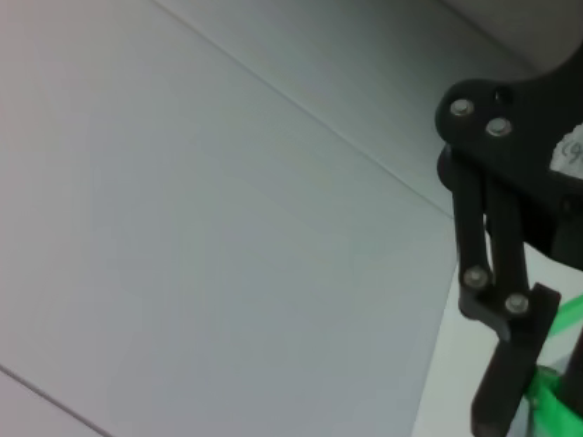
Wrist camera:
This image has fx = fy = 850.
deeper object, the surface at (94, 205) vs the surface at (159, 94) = the surface at (159, 94)
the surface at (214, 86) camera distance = 759 millimeters
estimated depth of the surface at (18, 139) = 611 millimeters
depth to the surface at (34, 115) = 631 millimeters
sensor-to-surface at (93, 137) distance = 648 millimeters
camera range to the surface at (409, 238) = 778 millimeters
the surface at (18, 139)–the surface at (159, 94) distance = 140 millimeters
